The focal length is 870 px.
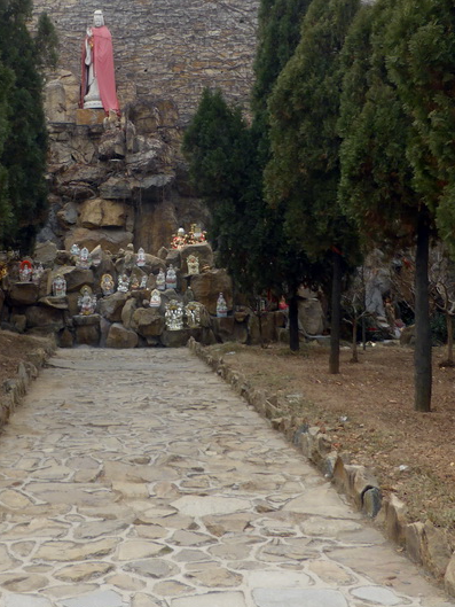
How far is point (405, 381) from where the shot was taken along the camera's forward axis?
1066 cm

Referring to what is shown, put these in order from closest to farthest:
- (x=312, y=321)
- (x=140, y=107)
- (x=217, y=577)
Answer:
(x=217, y=577) < (x=312, y=321) < (x=140, y=107)

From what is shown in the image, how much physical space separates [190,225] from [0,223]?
10310 mm

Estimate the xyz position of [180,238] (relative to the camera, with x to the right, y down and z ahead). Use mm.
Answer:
(-1072, -1490, 19778)

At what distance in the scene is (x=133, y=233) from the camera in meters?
21.1

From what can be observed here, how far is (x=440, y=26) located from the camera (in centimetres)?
616

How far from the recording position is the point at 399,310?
1828cm

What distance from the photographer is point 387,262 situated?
10.6 metres

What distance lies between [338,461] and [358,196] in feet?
11.1

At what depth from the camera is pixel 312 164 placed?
11290 mm

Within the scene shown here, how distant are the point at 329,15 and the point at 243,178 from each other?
10.5ft

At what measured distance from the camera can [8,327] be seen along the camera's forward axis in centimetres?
1675

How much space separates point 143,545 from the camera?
487cm

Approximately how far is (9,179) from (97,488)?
736 cm

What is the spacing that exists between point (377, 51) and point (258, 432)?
400 centimetres

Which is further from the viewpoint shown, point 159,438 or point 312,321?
point 312,321

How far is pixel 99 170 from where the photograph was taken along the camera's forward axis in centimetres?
2134

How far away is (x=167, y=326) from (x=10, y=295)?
3.14m

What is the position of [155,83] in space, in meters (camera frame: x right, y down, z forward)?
(-2.10, -6.45, 25.12)

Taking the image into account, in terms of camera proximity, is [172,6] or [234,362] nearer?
[234,362]

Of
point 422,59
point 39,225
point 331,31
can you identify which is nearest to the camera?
point 422,59

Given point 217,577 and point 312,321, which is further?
point 312,321

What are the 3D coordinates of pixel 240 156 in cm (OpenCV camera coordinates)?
(20, -237, 1403)
